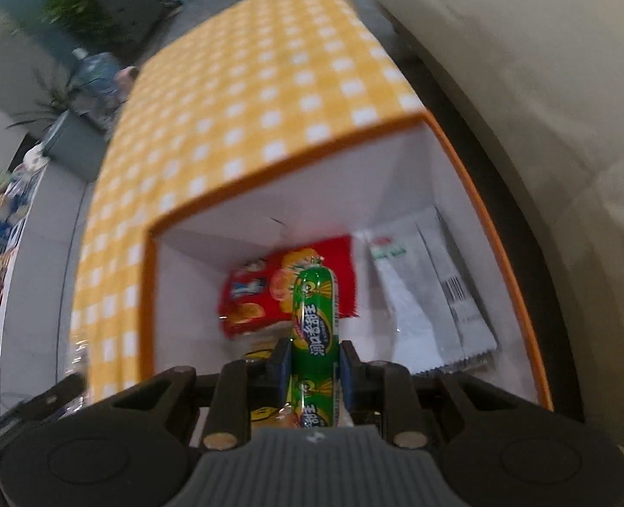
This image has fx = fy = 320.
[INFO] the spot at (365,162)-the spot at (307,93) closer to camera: The spot at (365,162)
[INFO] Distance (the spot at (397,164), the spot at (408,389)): 6.5 inches
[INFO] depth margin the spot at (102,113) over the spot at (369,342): 66.7 inches
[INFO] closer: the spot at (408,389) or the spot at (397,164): The spot at (408,389)
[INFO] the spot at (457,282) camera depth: 7.8 inches
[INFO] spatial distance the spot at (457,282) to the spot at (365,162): 3.9 inches
